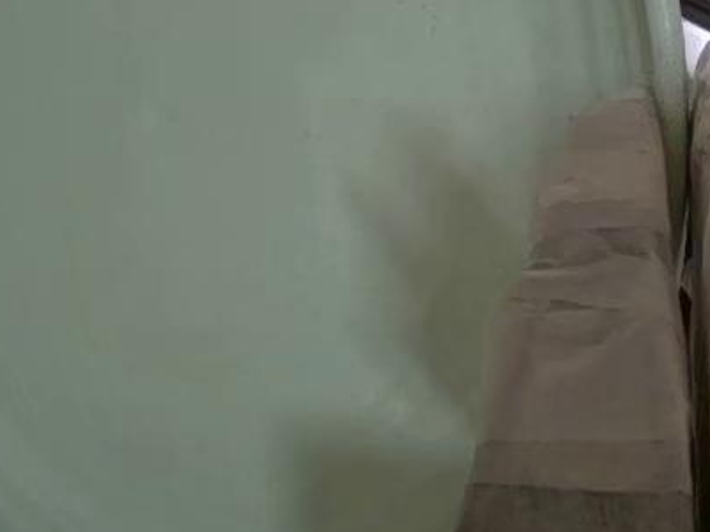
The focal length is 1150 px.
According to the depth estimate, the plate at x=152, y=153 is 0.23 meters from the camera.
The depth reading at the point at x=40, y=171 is 0.24 meters.
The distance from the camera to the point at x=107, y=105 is 0.23 meters.
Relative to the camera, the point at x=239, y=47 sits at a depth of 0.21 meters.
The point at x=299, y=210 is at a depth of 0.22 meters.
